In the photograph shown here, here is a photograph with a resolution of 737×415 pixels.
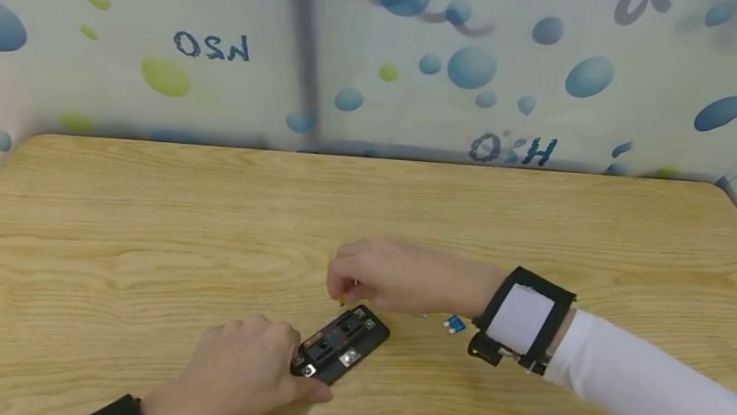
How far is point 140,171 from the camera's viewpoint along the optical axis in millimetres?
571

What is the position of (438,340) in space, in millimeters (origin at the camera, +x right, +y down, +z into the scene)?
(73, 153, 442)

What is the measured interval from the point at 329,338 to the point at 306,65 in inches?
13.34

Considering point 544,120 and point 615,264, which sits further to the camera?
point 544,120

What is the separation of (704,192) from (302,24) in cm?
62.8

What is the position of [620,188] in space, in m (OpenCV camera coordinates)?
(0.375, -0.031, 0.613)

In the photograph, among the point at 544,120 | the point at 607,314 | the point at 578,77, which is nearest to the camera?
the point at 607,314

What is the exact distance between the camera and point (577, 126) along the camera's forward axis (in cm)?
58.2

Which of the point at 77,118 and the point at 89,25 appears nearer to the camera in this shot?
the point at 89,25

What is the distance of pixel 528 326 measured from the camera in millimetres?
296

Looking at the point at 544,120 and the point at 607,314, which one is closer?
the point at 607,314

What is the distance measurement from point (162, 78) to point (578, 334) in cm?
53.2

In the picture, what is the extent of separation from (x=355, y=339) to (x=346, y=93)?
331 millimetres

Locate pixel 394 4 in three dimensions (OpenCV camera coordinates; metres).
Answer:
(0.030, -0.244, 0.468)

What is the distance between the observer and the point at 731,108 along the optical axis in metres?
0.502

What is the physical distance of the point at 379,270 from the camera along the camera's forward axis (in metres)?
0.343

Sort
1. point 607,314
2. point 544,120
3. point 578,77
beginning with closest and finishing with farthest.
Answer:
point 607,314 < point 578,77 < point 544,120

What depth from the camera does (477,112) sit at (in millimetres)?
577

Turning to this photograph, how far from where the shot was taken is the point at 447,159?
0.644 metres

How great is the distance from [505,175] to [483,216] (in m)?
0.106

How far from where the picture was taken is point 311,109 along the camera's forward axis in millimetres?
563

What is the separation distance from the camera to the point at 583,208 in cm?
58.0

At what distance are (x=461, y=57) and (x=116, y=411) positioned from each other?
1.619 ft
